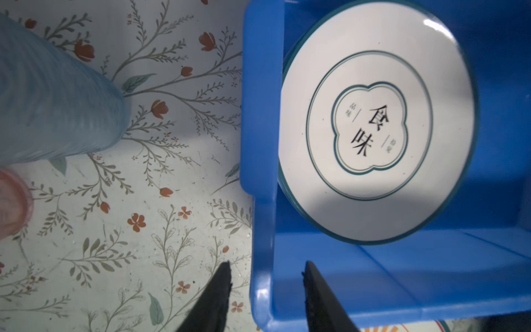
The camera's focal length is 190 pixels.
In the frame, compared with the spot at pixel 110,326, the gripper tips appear higher.
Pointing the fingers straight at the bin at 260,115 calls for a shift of 0.1 cm left and 6.7 cm up.
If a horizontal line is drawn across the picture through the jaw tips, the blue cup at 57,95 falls above it.
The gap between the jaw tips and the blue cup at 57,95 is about 14.3 cm.
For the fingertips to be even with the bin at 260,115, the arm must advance 3.1 cm.
